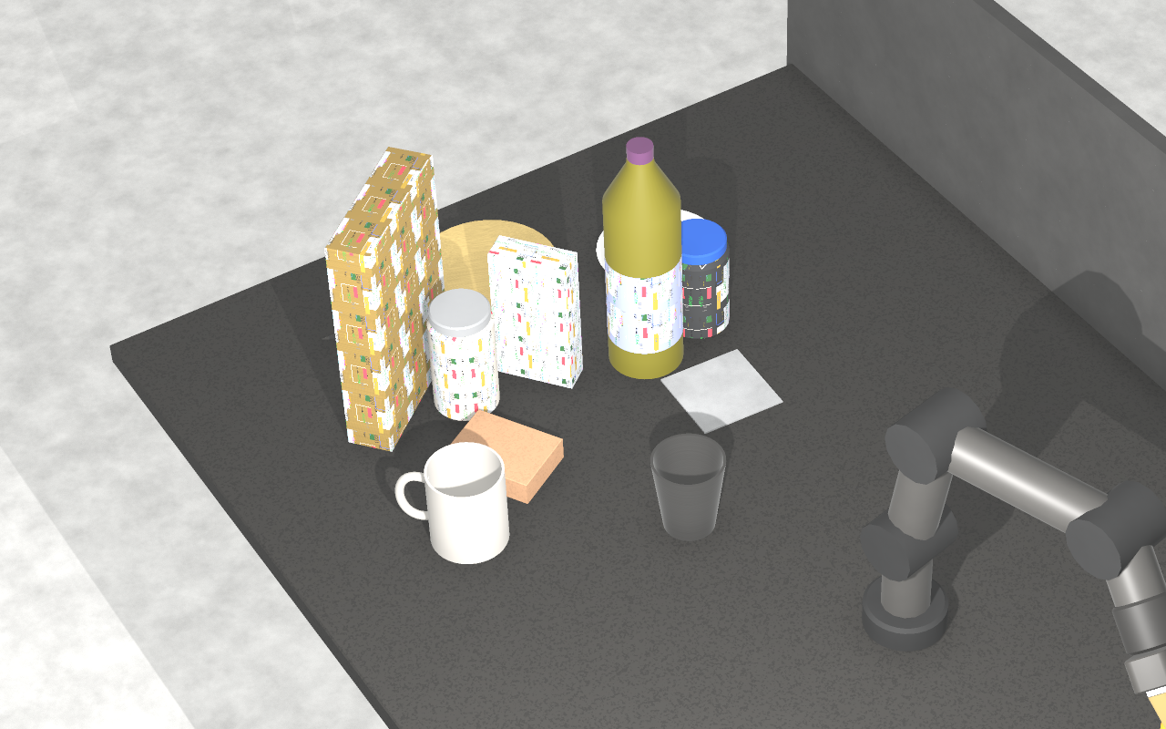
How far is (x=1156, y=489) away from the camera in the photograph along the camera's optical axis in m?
3.31

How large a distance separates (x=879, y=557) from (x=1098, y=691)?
0.27 metres

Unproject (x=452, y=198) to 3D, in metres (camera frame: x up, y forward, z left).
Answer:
(0.267, 4.814, 0.210)

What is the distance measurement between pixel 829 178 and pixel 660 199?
1.555 ft

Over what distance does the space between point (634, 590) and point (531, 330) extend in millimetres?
363

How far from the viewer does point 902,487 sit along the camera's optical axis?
9.885ft

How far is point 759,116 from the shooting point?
12.569ft

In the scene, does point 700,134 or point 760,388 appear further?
point 700,134

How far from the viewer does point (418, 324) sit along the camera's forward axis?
340.1 cm

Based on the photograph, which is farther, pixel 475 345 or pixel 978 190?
pixel 978 190

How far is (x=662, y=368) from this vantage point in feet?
11.38

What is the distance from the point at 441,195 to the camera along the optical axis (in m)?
4.82

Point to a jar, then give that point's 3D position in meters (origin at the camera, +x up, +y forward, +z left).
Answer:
(463, 354), at (0.012, 3.356, 0.134)

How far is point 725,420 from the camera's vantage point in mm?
3417

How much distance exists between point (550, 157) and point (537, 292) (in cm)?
152.0

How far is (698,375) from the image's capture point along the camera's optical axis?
3.47 meters

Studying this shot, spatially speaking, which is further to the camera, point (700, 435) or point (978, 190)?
point (978, 190)

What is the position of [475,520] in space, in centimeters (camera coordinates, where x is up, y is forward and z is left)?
(-16.8, 322.4, 11.6)
